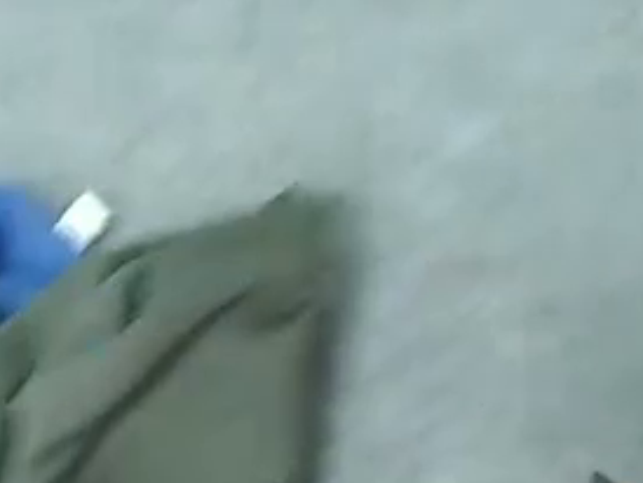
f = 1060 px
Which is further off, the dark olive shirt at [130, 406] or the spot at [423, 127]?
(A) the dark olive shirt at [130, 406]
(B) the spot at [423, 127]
B
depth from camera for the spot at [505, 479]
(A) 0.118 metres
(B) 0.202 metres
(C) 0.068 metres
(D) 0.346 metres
D
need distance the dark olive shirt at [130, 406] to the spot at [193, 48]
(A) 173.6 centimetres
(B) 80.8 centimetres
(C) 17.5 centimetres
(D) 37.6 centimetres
C
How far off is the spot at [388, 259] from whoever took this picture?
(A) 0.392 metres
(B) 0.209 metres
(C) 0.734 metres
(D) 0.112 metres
A
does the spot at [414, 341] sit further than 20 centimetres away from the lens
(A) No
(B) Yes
B
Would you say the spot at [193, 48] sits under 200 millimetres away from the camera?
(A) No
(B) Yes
A
